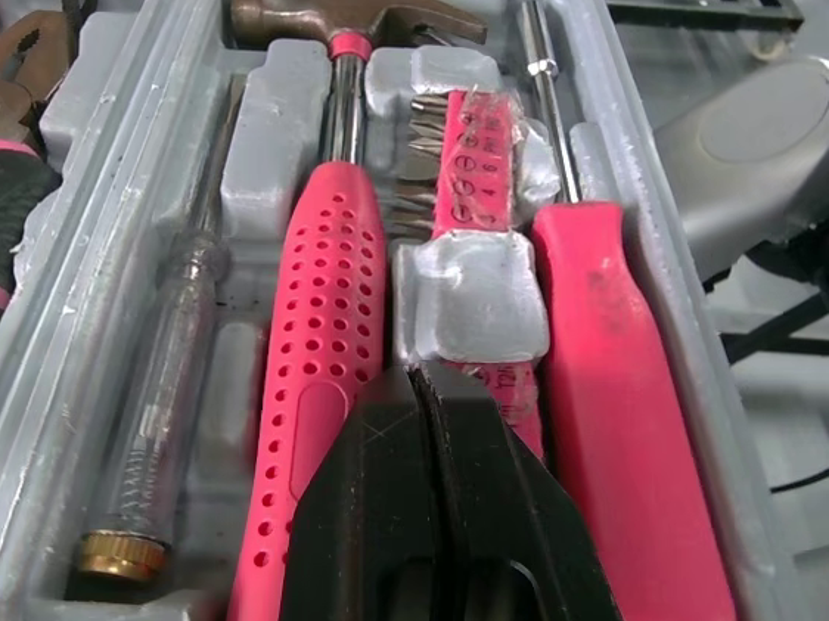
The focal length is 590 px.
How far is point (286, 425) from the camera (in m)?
0.100
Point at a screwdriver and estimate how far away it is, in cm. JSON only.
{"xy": [624, 458], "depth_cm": 9.5}
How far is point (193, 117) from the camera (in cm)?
13.9
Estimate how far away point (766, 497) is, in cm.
9.4
